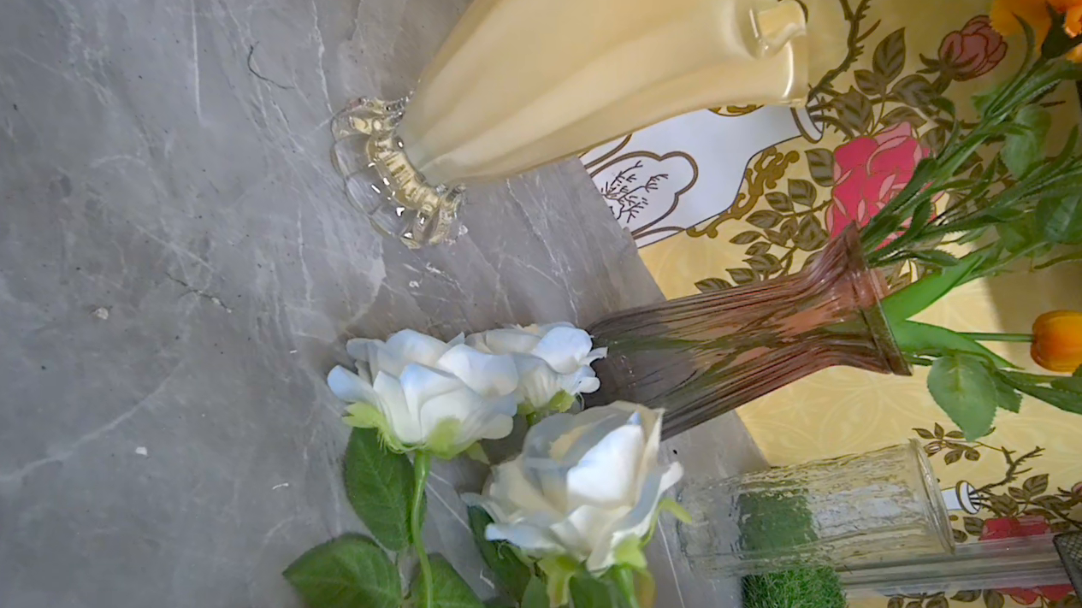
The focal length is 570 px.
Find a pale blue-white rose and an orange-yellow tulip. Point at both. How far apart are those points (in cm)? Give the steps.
Pale blue-white rose: pixel (434, 392), depth ≈ 26.0 cm
Orange-yellow tulip: pixel (1073, 335), depth ≈ 33.1 cm
Gap in the image plane ≈ 35.6 cm
Depth gap = 33.1 - 26.0 = 7.1 cm
Straight-line distance = sqrt(gap in the image plane^2 + depth gap^2) = sqrt(35.6^2 + 7.1^2) = 36.3 cm
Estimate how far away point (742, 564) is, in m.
0.487
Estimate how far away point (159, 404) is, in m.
0.220
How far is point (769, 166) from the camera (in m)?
0.579
